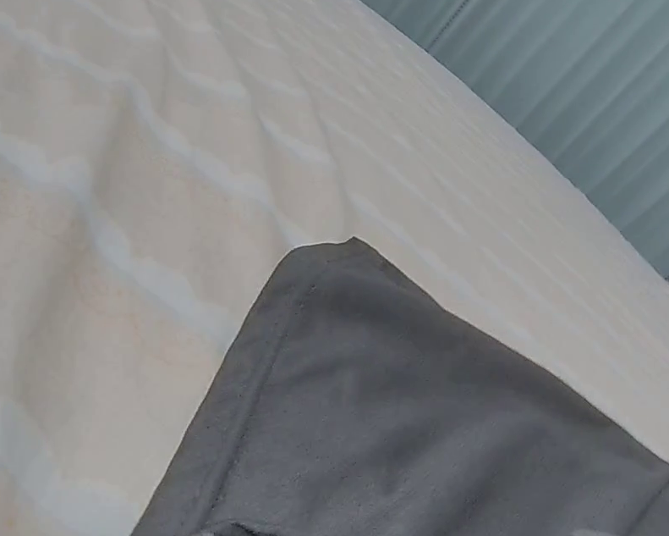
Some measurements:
Measured from the camera, the point at <549, 165> sits behind the point at <107, 323> by 944 mm.
Measured from the camera, the point at <32, 47> sits behind the point at <68, 265> by 71 mm.
Measured from the camera, the point at <522, 25> sits behind the point at <13, 267> by 1218 mm.
The scene depth at the point at <6, 502> is 82 mm.
